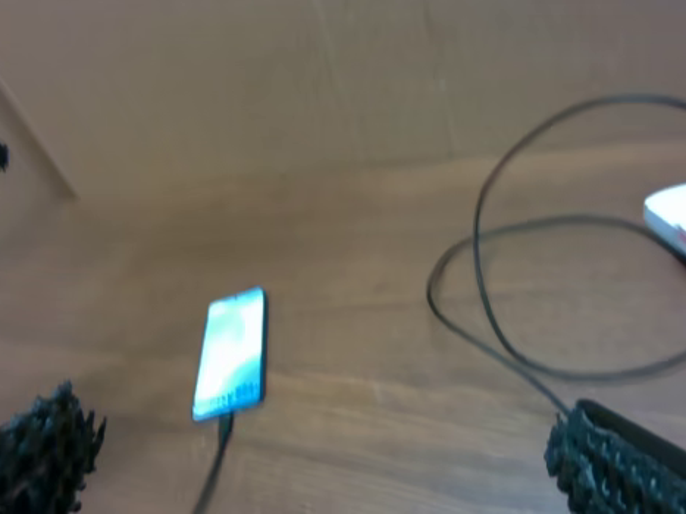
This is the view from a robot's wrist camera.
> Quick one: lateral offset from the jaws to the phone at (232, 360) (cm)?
11.0 left
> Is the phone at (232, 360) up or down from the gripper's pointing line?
down
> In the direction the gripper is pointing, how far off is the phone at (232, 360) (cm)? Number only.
33.4
